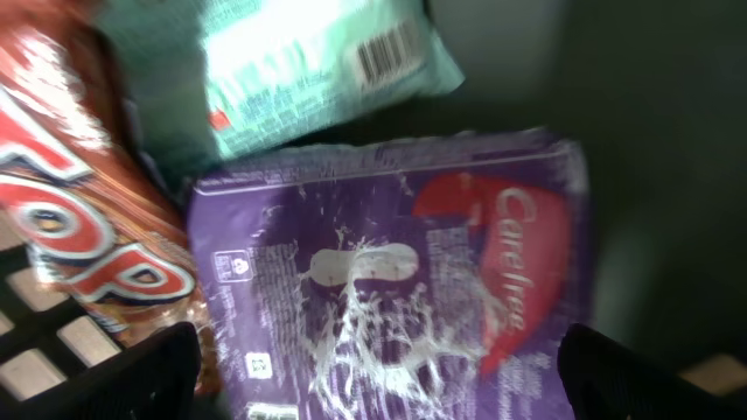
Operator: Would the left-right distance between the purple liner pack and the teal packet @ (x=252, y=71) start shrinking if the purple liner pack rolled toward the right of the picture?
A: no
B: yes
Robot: A
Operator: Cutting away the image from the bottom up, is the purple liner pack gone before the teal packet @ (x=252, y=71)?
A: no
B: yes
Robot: B
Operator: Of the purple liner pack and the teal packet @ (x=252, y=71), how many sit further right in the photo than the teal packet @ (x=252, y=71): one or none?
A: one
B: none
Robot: A
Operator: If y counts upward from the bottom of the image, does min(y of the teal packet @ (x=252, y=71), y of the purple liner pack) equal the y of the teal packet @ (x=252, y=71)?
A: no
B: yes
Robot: A
